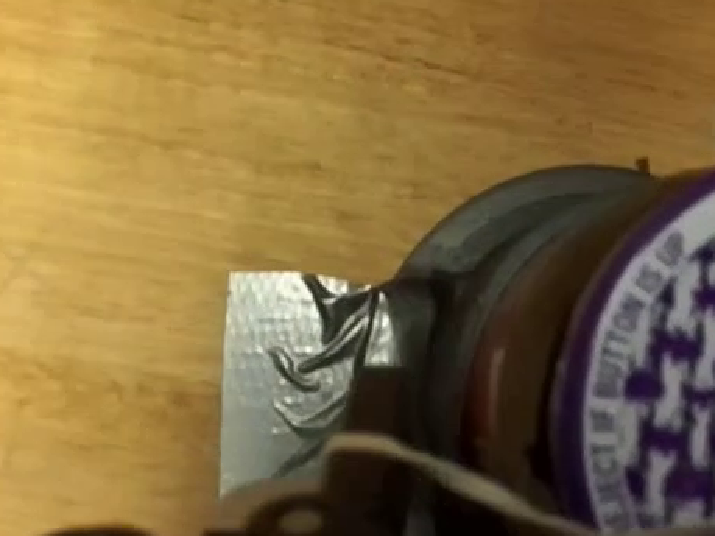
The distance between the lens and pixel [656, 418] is 12.3 centimetres.
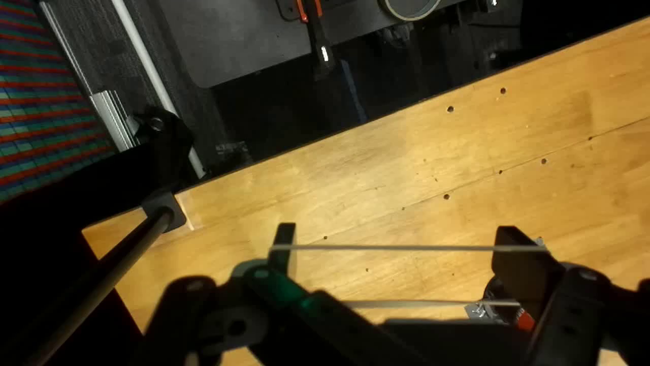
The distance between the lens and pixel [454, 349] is 8.6 centimetres.
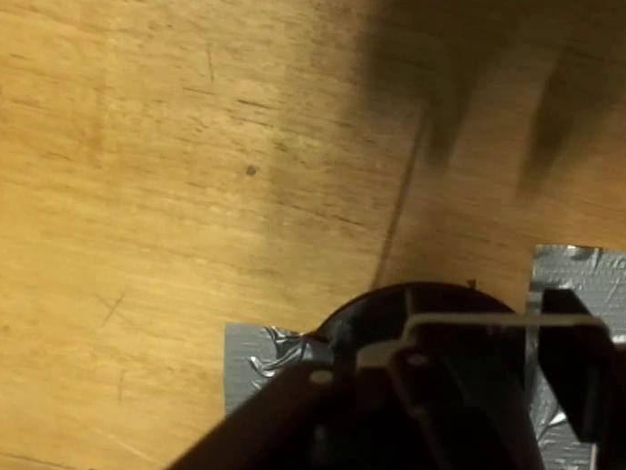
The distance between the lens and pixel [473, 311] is 24.6 centimetres.
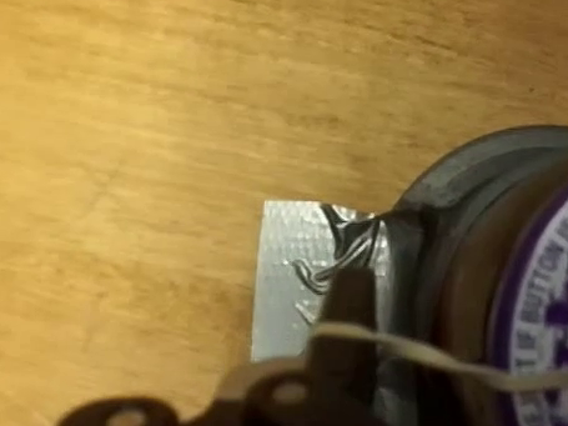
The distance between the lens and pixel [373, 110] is 26.2 centimetres.
